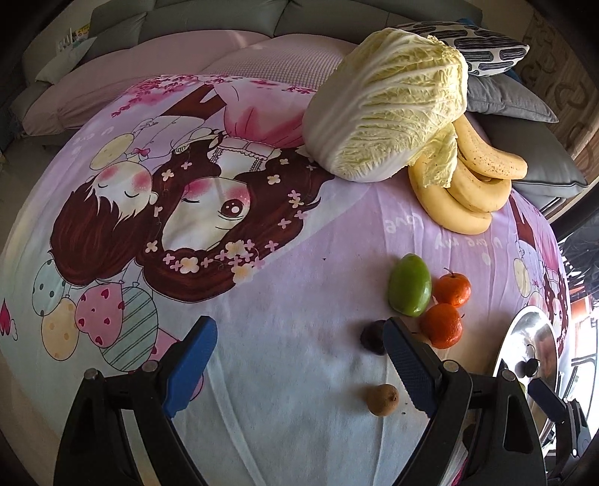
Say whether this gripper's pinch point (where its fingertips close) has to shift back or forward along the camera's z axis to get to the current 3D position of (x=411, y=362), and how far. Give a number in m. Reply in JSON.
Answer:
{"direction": "back", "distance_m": 0.053}

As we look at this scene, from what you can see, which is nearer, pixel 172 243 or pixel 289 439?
pixel 289 439

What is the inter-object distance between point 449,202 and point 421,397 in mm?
216

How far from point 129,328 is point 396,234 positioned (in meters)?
0.253

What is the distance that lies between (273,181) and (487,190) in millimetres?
240

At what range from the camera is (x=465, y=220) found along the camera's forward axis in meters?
0.214

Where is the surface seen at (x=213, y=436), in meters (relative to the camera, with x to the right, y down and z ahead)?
(-0.062, 0.131, 0.121)

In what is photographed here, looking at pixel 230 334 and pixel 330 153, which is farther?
pixel 330 153

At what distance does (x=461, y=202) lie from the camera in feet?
0.664

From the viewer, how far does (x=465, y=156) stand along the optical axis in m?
0.171

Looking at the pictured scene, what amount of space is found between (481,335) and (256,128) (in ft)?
1.158

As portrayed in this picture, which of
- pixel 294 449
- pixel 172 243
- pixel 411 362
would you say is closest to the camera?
pixel 411 362

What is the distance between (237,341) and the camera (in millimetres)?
155

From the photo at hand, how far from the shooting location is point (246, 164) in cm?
21.6

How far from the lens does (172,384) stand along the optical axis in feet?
0.201

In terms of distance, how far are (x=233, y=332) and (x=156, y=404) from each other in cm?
10.8

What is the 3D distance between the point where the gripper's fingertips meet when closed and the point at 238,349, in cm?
5.8

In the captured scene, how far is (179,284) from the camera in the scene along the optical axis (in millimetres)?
165

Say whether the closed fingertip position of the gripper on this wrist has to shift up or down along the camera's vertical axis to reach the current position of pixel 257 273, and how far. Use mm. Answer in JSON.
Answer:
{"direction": "up", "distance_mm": 22}

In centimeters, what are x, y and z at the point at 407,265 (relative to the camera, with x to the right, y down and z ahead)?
(8.9, 0.7, 17.2)

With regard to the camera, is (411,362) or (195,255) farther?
(195,255)

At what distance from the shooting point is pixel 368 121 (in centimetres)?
14.2

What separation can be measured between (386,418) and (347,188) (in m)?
0.218

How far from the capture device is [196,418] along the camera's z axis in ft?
0.409

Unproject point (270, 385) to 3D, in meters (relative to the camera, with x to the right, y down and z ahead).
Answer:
(-0.020, 0.092, 0.145)

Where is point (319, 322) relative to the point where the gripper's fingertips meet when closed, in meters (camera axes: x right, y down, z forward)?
(0.016, 0.015, 0.037)

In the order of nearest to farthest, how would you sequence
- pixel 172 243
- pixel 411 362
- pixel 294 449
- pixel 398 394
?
pixel 411 362 < pixel 294 449 < pixel 398 394 < pixel 172 243
